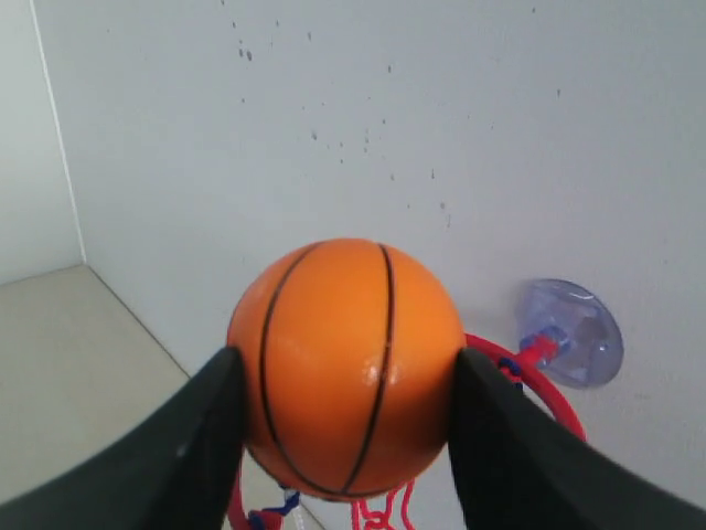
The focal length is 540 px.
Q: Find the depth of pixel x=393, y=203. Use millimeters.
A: Close to 245 mm.
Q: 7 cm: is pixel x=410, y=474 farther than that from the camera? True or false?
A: true
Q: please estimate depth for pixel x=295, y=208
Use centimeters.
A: 31.2 cm or so.
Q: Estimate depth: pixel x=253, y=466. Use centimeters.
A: Its depth is about 43.0 cm.
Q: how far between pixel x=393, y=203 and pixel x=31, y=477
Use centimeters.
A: I get 38.7 cm.
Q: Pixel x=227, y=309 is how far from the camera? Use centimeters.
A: Close to 42.5 cm.
